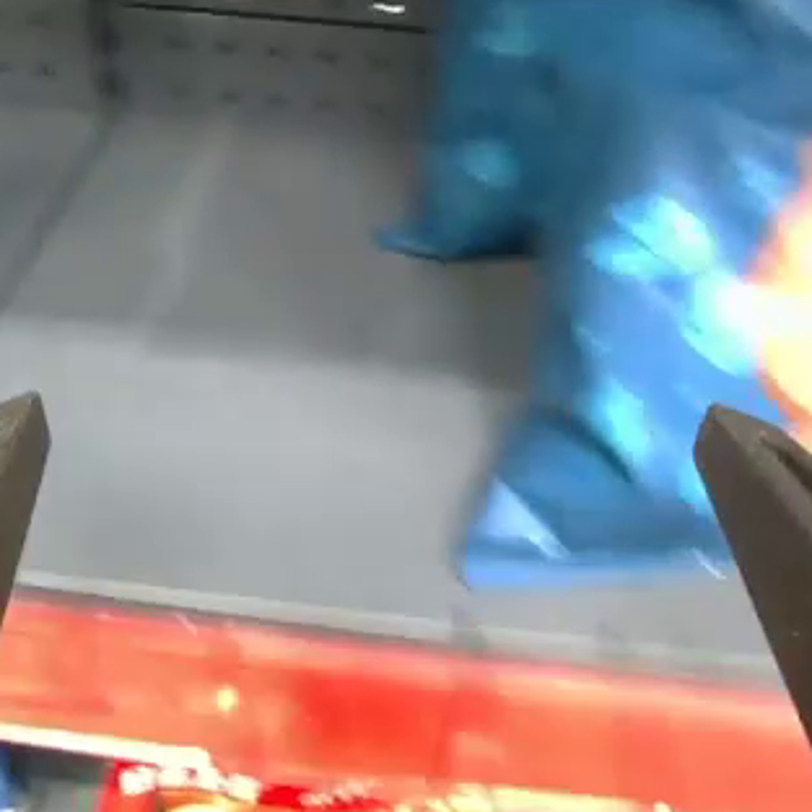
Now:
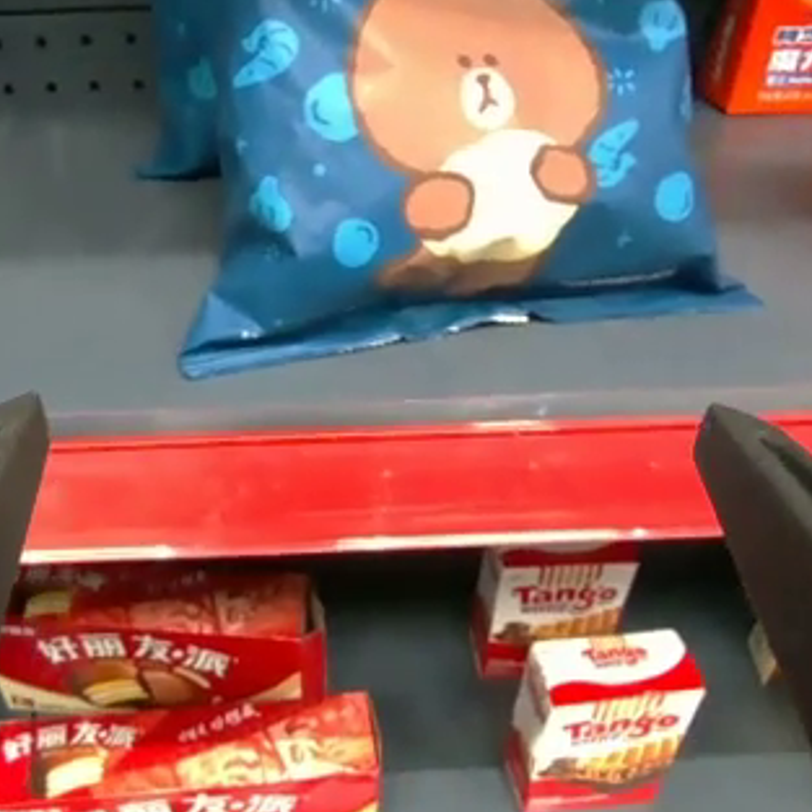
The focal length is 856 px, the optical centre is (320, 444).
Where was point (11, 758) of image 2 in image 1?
[131, 792]
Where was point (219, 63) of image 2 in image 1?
[567, 219]
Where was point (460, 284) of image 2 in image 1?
hidden
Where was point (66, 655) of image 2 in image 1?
hidden
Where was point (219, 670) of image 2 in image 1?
hidden
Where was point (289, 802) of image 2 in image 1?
out of view
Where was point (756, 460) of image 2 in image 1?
on the gripper
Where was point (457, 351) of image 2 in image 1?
hidden
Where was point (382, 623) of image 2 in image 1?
hidden
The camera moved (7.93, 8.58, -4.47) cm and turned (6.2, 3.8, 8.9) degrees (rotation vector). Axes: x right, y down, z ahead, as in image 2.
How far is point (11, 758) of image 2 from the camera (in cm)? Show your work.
In image 1: (131, 792)
Lens distortion: small
Corrected for the turn = (131, 792) rotated by (-6.2, -3.8, -8.9) degrees = (127, 944)
Shift in y = 944 − 758 = 186 px
Pixels from centre = 944 − 444 = 500 px
Depth = (focal length × move down − pixels from centre × move ahead) ÷ shift = (856 × 8.58 − 500 × (-4.47)) ÷ 186 = (7344.48 − (-2235)) ÷ 186 = 9579.48 ÷ 186 = 51.5 cm
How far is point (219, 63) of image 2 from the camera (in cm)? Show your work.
In image 1: (567, 219)
Lens distortion: small
Corrected for the turn = (567, 219) rotated by (-6.2, -3.8, -8.9) degrees = (473, 288)
Shift in x = 473 − 219 = 254 px
Pixels from centre = 473 − 320 = 153 px
Depth = (focal length × move right − pixels from centre × move ahead) ÷ shift = (856 × 7.93 − 153 × (-4.47)) ÷ 254 = (6788.08 − (-683.91)) ÷ 254 = 7471.99 ÷ 254 = 29.4 cm
